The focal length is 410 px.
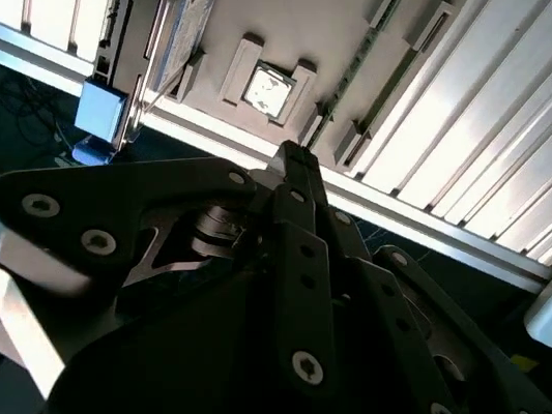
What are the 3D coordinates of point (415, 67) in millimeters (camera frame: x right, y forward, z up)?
(109, 320, 109)

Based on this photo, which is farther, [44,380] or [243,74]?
[243,74]

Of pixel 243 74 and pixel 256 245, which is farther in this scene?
pixel 243 74

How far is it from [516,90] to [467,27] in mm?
71

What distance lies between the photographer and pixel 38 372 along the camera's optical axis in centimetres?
6.9

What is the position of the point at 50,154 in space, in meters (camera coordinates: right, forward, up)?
(-0.750, 1.322, 0.174)

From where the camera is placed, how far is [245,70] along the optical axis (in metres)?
0.324

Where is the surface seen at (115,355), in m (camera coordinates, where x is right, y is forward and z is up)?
(-0.024, 0.060, -0.022)

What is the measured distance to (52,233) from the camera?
69 mm

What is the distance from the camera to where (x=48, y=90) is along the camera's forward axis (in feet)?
3.930

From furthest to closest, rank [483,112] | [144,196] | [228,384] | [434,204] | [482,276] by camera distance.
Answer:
[482,276] → [434,204] → [483,112] → [144,196] → [228,384]

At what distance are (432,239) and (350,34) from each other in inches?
8.96

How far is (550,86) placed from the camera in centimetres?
33.6

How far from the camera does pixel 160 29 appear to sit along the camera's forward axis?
0.182 meters

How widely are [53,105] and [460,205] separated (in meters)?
1.232

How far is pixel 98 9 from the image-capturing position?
1.037 ft

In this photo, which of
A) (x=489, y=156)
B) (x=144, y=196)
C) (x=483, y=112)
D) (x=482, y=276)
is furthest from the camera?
(x=482, y=276)

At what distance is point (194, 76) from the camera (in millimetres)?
323

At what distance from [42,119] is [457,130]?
4.198 feet

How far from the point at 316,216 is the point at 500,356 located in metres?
0.060

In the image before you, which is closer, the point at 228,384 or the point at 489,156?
the point at 228,384

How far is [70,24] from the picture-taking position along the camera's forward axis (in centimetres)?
32.3

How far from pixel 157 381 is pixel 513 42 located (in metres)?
0.362
